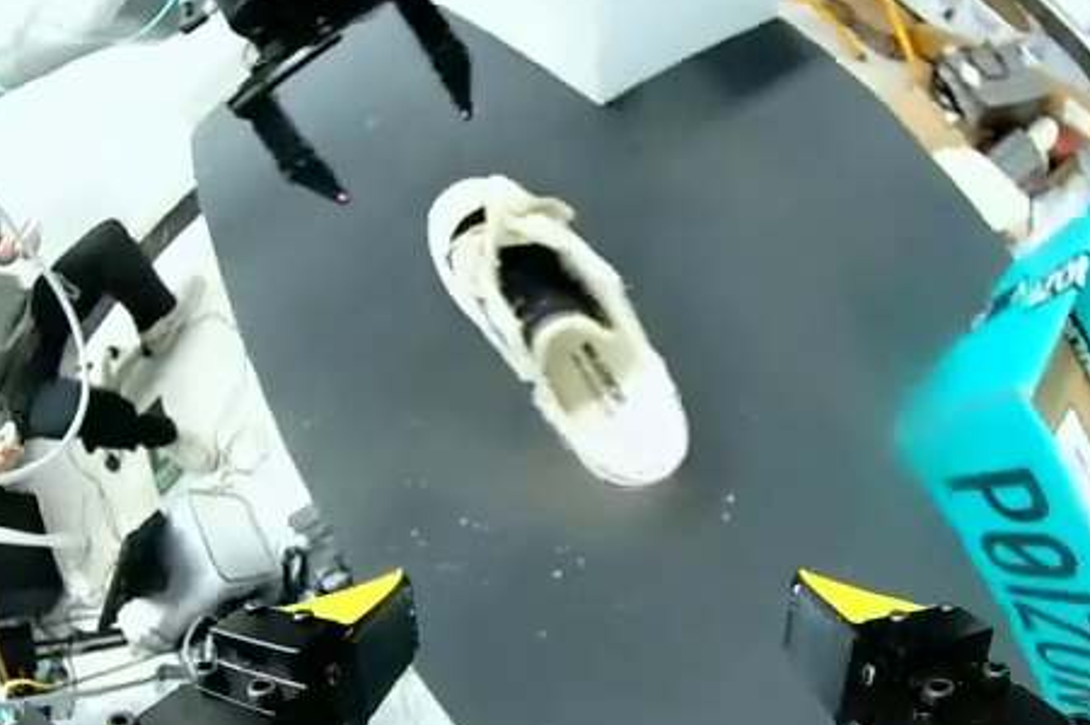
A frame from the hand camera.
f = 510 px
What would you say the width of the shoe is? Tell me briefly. roughly 8.6 centimeters
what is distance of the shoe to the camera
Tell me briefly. It's roughly 29.3 centimeters from the lens.
